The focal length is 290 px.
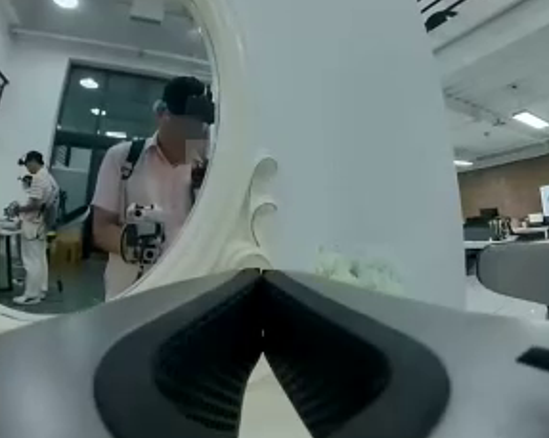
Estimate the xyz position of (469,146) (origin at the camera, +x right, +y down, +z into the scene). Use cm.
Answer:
(399.7, -125.6, 517.7)

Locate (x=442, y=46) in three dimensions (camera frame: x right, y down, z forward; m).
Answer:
(1.915, -1.770, 2.543)

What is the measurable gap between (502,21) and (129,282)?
11.031 ft

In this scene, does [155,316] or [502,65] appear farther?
[502,65]

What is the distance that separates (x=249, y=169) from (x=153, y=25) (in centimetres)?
27.3

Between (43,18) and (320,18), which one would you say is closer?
(43,18)

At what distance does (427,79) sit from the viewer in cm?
70.1

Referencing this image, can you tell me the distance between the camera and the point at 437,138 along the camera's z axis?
2.264ft

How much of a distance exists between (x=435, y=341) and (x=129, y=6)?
0.515m

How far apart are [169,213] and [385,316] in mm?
315

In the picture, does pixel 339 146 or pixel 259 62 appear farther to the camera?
pixel 339 146

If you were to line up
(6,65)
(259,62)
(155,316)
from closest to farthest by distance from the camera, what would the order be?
(155,316)
(6,65)
(259,62)

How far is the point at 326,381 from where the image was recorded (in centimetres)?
8.8

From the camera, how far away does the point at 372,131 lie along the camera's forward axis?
0.552 m

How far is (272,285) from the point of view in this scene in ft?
0.355

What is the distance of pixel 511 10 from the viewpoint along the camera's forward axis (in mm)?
1768

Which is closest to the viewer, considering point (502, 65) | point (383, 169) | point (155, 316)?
point (155, 316)

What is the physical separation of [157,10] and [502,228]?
6.502 metres

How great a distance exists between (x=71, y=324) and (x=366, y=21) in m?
0.771

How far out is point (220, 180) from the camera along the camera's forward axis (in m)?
0.360

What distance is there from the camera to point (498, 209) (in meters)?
5.420

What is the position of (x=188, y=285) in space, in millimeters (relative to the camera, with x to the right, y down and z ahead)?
(-30, 25, 104)

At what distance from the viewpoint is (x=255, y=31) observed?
0.421 meters
